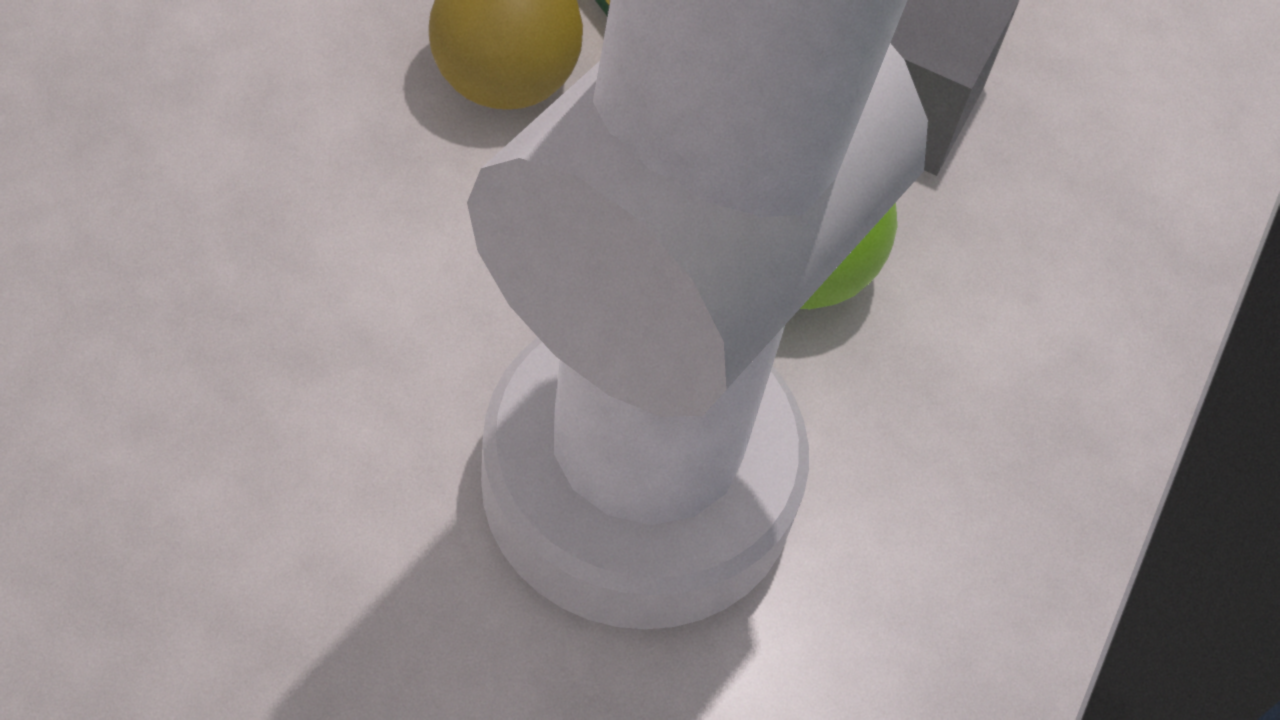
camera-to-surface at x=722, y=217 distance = 38.3 cm
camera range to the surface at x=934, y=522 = 57.4 cm
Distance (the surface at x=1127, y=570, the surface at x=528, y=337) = 21.8 cm
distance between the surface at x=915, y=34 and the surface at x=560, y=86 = 13.1 cm
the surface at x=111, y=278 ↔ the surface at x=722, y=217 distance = 29.1 cm
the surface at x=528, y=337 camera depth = 59.6 cm
